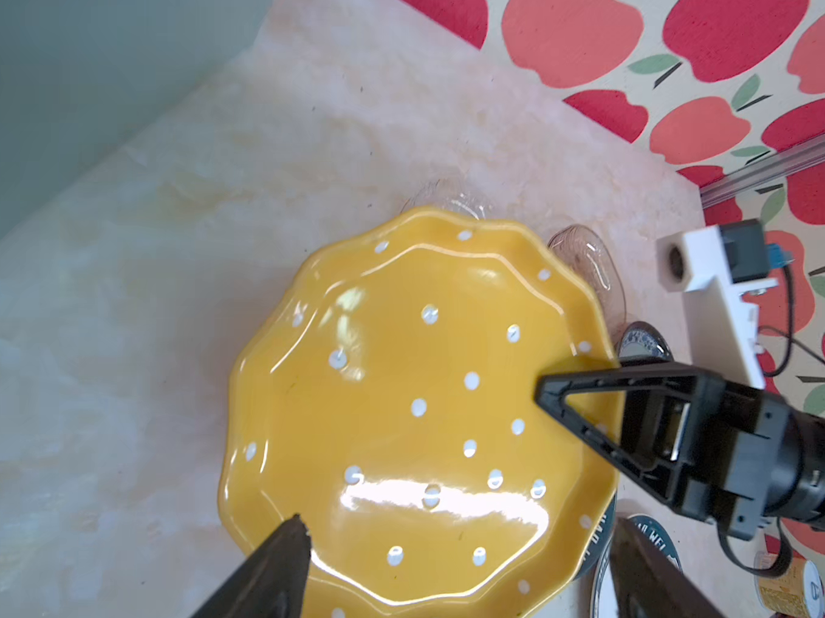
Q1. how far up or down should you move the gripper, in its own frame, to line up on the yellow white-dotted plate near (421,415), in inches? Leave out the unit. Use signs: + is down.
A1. 1.9

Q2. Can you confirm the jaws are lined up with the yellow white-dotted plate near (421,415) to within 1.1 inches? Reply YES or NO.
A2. NO

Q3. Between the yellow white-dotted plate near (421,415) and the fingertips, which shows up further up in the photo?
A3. the yellow white-dotted plate near (421,415)

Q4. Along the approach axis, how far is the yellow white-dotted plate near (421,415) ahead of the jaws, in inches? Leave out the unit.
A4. 3.8

